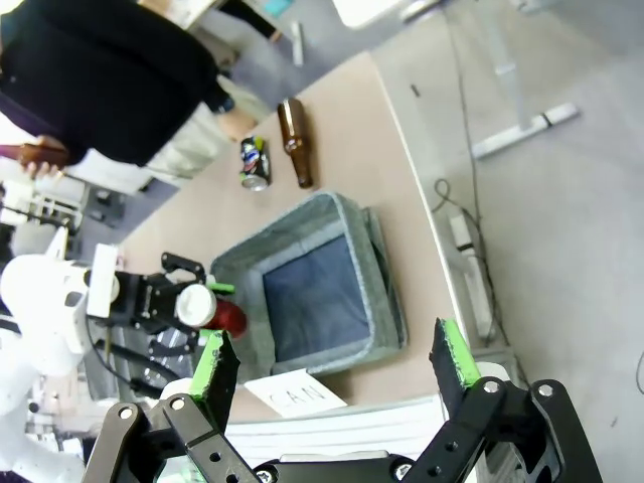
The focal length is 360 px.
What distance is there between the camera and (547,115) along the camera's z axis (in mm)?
1139

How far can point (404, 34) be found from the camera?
168.6cm

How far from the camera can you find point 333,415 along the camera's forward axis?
25.45 inches

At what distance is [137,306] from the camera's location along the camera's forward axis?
0.409 meters

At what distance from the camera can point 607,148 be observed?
3.309ft

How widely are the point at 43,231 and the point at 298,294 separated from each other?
18.024 feet

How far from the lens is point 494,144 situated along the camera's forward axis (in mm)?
1264

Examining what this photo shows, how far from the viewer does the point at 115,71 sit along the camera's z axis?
0.695m

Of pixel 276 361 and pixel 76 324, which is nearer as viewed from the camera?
pixel 76 324

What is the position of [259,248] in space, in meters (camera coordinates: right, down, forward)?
(-0.104, 0.000, 0.598)

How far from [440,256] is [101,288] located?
42.0 cm

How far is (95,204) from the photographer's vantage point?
322.9 cm

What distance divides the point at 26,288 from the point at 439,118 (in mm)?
1555

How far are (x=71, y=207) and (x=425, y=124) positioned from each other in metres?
5.386

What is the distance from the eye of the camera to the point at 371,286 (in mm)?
439

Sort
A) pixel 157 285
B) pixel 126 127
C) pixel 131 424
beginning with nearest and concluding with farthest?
pixel 131 424 → pixel 157 285 → pixel 126 127

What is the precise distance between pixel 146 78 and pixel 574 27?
1.664m

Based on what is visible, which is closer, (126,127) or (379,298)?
(379,298)

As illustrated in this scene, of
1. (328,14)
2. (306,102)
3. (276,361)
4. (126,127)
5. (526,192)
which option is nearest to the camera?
(276,361)

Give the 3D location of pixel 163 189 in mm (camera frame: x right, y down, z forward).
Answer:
(-1350, -496, 2902)

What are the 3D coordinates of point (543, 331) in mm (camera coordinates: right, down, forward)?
(754, 284, 1067)

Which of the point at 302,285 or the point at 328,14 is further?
the point at 328,14

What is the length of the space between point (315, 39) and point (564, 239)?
188.2 cm
